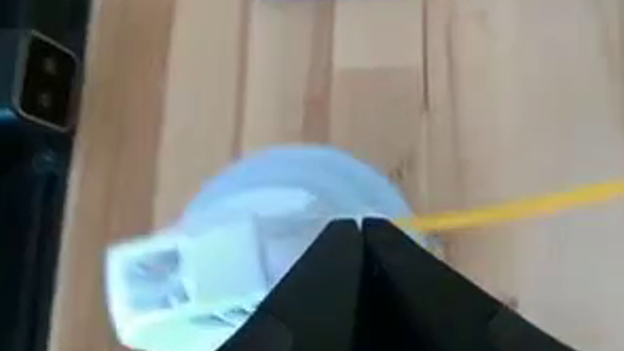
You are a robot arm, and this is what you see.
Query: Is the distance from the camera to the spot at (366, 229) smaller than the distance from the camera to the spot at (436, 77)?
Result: Yep.
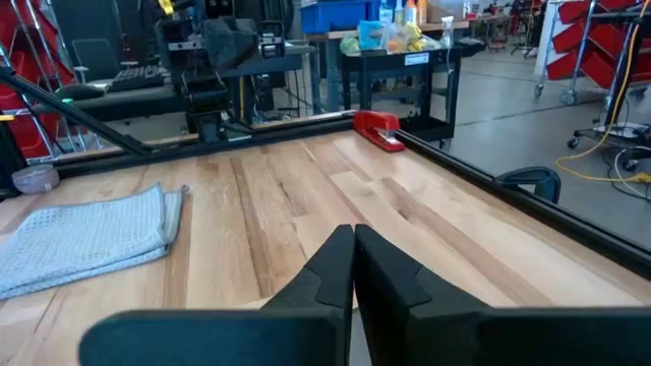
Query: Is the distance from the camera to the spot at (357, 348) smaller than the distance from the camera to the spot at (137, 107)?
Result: Yep.
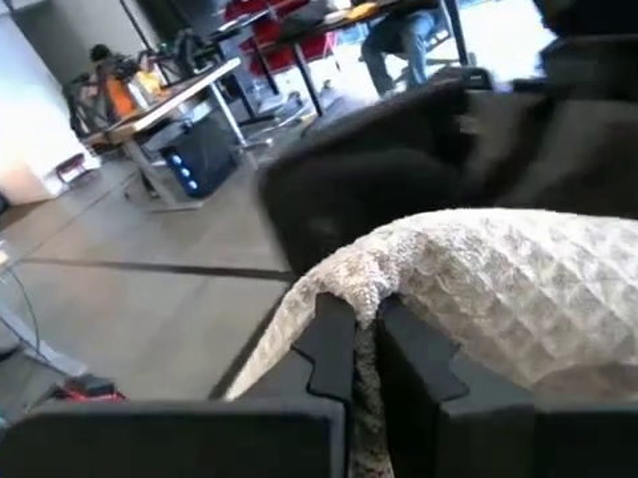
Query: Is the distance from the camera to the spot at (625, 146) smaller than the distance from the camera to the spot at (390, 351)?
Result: Nope.
